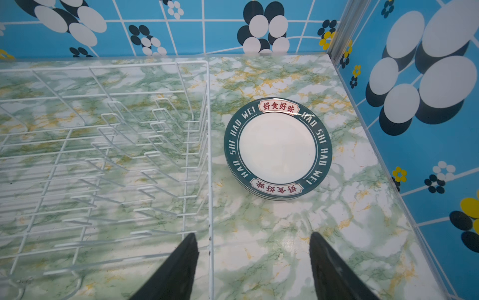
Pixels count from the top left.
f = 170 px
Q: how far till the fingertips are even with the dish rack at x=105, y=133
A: 26.8 centimetres
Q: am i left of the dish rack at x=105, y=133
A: Nope
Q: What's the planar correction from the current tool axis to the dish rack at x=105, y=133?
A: 31.1 centimetres to the left; 5.1 centimetres down
